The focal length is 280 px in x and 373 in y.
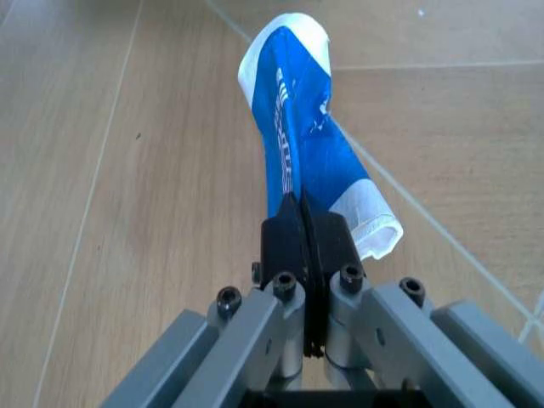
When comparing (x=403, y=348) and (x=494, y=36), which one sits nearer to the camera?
(x=403, y=348)

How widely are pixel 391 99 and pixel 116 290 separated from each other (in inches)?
8.81

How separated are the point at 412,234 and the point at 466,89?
10.3 cm

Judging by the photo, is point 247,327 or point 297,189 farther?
point 297,189

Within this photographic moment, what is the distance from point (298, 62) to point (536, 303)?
0.17 meters

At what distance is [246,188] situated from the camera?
19.5cm

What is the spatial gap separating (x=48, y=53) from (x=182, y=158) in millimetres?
173

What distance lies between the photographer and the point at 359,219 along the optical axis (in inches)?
5.14

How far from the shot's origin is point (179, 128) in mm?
216

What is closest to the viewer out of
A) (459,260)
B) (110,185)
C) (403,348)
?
(403,348)

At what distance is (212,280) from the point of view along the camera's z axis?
176 millimetres

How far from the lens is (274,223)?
11.2 cm

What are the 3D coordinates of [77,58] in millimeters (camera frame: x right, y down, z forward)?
(-179, -103, 251)

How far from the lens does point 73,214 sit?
0.655 feet

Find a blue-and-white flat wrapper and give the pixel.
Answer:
[308,153]

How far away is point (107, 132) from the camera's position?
0.22 m

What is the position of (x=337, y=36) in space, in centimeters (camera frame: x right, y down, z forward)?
(5.9, -10.9, 23.3)

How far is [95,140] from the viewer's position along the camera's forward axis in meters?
0.22
